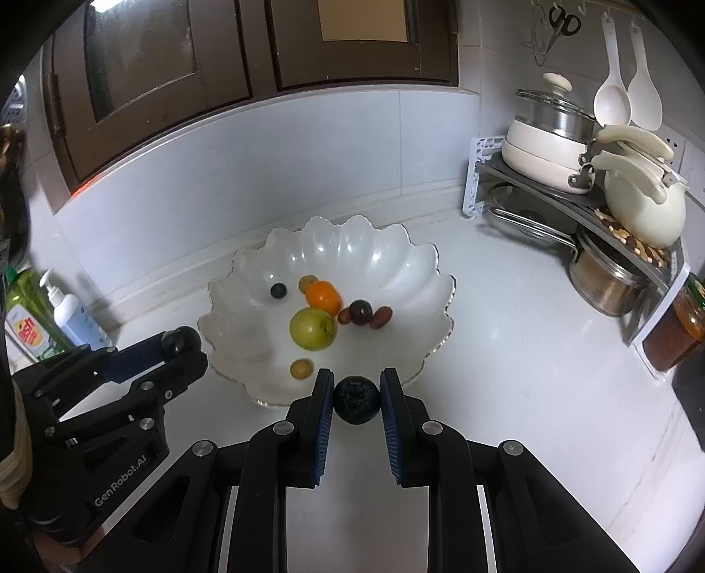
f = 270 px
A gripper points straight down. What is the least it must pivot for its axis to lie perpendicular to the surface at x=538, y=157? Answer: About 77°.
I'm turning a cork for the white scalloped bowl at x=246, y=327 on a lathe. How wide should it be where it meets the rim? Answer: About 264 millimeters.
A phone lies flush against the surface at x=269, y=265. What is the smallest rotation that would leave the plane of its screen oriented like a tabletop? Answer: About 52°.
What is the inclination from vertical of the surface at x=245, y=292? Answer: About 34°.
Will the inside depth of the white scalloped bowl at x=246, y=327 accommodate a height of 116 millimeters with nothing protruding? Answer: No.
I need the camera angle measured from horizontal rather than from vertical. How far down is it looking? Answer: About 43°.
